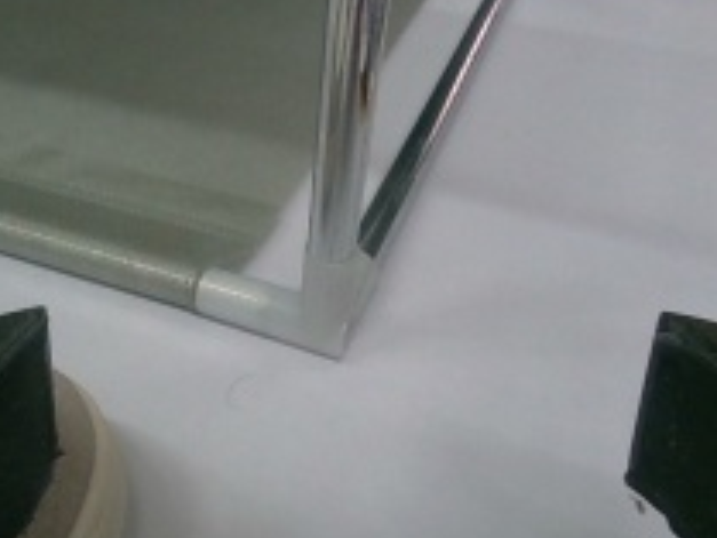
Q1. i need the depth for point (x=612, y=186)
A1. About 9.4 inches.

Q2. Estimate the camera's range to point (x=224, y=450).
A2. Maybe 5.8 inches.

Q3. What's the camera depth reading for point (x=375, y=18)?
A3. It's roughly 5.1 inches from the lens.

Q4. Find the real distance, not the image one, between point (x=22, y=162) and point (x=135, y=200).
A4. It's about 1.6 inches.

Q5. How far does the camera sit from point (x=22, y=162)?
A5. 8.4 inches from the camera.

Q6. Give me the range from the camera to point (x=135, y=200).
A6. 8.0 inches or so.

